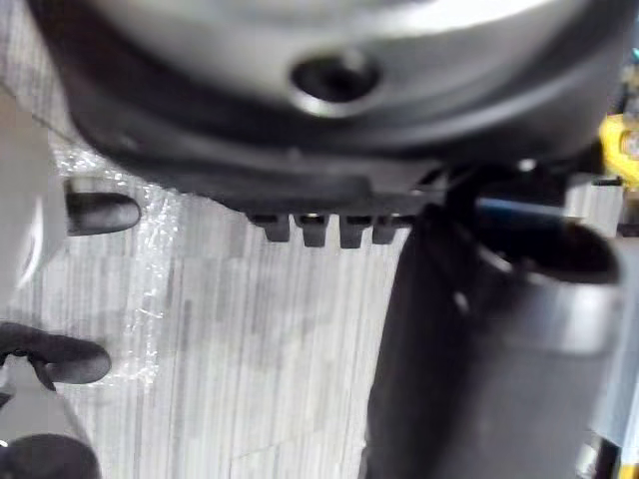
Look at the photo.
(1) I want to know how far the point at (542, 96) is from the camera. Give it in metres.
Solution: 0.042 meters
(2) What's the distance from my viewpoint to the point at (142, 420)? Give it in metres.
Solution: 0.604 meters
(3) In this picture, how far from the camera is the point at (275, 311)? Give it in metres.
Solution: 0.684 meters
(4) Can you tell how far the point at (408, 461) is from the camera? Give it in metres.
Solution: 0.063 meters
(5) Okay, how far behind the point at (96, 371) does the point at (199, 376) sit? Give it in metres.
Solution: 0.108 meters
